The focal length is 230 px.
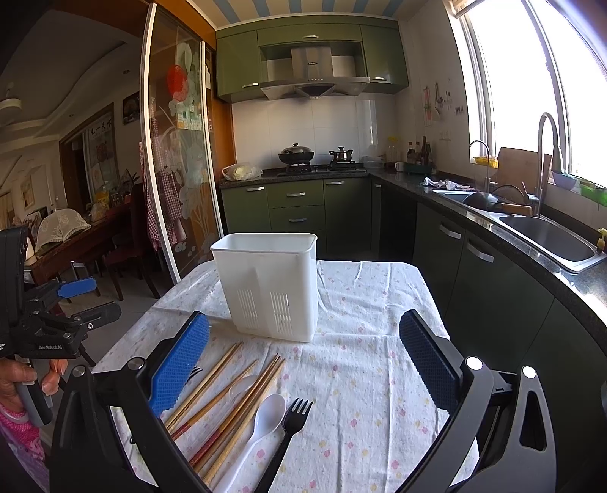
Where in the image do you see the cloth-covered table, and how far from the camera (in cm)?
(364, 341), 32.8 cm

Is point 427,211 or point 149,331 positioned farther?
point 427,211

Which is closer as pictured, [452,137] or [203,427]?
[203,427]

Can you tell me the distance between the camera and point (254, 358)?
31.9 centimetres

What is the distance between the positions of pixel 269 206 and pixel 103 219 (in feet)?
5.17

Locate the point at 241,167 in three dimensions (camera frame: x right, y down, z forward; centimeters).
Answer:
(-51.5, -71.8, 189.3)

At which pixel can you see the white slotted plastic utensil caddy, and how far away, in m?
(271, 286), 0.307 m

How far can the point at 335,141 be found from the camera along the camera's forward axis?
7.180ft

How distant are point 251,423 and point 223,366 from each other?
0.11 metres

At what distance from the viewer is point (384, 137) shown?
215.2 centimetres

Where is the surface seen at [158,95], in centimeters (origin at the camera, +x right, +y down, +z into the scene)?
(-83.0, -90.0, 94.2)

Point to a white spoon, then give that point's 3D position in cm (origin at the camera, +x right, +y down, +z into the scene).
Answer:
(262, 424), at (-4.5, 20.3, 21.6)

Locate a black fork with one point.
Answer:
[288, 429]

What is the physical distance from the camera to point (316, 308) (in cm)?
35.0

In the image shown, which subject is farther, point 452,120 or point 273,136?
point 273,136

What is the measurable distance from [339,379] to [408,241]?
1040 mm

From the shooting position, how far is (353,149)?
7.258 feet

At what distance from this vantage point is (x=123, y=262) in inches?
61.02

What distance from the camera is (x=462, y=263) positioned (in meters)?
0.64

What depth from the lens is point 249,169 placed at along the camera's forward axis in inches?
75.01

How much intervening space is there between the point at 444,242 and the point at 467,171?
887 millimetres
